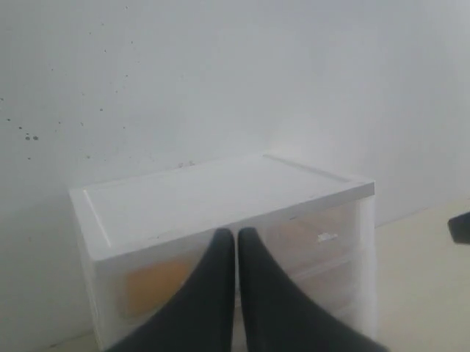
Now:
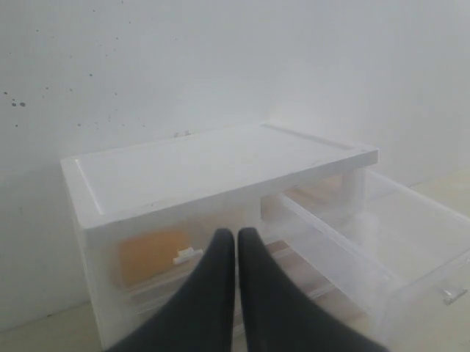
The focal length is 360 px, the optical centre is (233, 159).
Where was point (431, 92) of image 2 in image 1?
[427, 123]
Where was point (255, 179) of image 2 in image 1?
[256, 211]
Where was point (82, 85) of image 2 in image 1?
[92, 119]
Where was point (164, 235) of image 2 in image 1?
[169, 266]
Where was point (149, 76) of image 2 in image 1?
[156, 110]
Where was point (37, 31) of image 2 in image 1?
[51, 70]
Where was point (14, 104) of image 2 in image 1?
[27, 138]
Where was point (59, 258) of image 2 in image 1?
[64, 287]
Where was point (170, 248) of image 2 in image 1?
[175, 280]
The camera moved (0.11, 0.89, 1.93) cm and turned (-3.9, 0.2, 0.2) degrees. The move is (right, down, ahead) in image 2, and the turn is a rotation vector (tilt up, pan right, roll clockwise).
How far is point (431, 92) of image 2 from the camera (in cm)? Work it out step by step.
Match in image 1: (427, 123)
Lens distortion: small
Corrected for the turn = (427, 123) rotated by (3.9, -0.2, -0.2) degrees = (427, 97)
Shift in y = 97 - 92 = 5 px, too small to triangulate
Estimated depth: about 83.1 cm
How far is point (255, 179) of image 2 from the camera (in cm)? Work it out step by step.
Match in image 1: (256, 211)
Lens distortion: small
Corrected for the turn = (256, 211) rotated by (3.9, -0.2, -0.2) degrees = (255, 186)
Shift in y = 186 - 179 = 7 px, too small to triangulate
Estimated depth: about 37.8 cm
